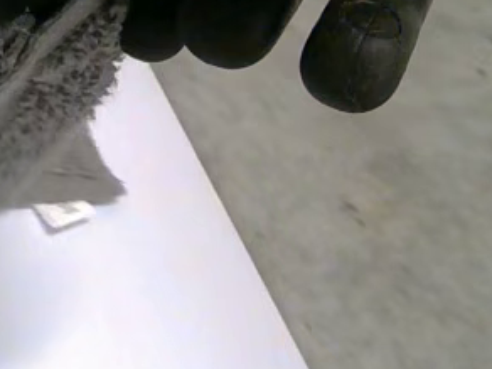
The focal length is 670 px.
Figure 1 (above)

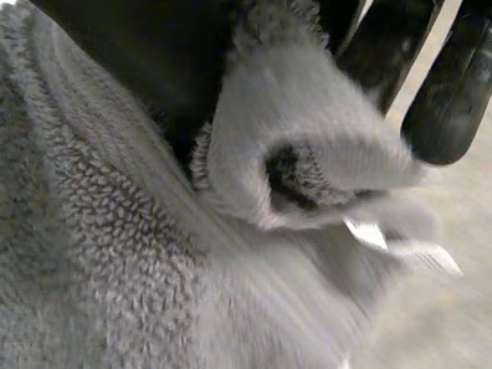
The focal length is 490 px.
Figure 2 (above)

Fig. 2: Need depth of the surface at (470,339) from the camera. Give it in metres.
0.528
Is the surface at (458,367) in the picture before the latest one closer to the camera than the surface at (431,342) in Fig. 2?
No
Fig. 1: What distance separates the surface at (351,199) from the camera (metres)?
0.636
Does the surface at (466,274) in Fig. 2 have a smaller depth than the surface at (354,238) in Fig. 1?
Yes
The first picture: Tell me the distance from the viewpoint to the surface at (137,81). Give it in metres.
0.613
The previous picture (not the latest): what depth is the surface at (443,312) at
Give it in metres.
0.629
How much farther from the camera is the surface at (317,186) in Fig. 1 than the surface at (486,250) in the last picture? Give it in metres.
0.094
